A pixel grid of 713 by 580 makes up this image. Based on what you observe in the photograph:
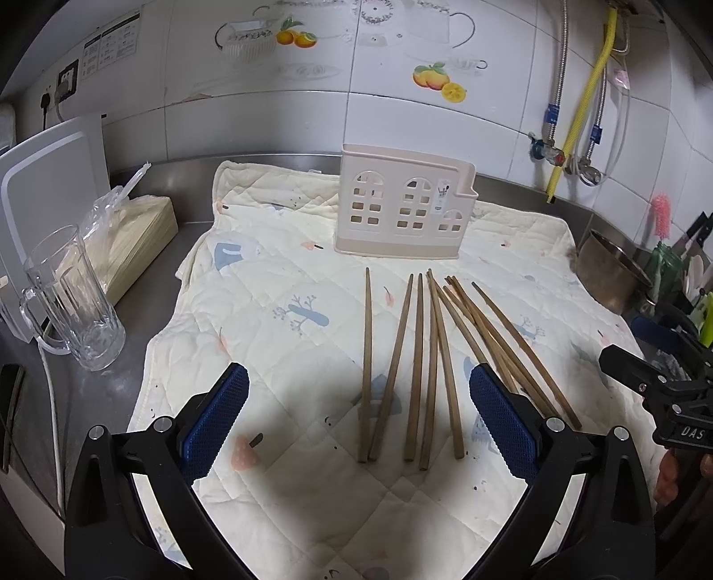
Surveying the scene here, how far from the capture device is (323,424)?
0.623ft

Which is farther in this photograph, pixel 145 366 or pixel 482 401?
pixel 145 366

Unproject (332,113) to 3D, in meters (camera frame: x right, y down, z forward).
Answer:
(-0.043, -0.281, 0.379)

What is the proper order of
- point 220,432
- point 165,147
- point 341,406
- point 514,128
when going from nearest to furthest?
point 220,432 → point 341,406 → point 165,147 → point 514,128

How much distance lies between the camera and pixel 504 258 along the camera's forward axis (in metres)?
0.435

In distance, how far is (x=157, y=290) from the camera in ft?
0.948

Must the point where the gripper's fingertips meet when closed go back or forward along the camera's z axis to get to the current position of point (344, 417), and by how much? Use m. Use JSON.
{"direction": "forward", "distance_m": 0.066}

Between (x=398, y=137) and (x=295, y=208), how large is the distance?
0.212 metres

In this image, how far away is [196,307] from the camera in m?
0.262

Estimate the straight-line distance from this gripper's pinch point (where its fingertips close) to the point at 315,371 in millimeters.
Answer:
111

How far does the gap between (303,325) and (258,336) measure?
4.6 cm

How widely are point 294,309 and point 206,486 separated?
0.194 meters

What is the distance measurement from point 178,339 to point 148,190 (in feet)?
1.181

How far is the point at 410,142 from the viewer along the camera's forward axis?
16.52 inches

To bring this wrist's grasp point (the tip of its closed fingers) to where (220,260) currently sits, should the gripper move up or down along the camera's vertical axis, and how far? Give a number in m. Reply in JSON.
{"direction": "up", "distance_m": 0.070}

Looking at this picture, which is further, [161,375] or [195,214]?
[195,214]

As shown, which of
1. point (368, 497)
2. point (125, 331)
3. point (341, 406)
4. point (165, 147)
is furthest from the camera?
point (165, 147)

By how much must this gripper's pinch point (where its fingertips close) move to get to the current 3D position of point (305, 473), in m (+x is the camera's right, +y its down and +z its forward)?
(-0.037, 0.094, 0.026)

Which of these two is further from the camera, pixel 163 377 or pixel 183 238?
pixel 183 238

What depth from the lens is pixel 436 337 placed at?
10.63 inches

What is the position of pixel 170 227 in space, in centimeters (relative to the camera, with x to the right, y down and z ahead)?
(-31.5, -10.2, 37.4)

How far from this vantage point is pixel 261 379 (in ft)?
0.695

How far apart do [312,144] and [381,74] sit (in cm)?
16.8

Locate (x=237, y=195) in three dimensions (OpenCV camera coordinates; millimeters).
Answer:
(-197, -151, 397)

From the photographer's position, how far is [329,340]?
258 mm

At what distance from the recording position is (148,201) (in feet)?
1.119

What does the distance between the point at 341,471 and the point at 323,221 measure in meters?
0.360
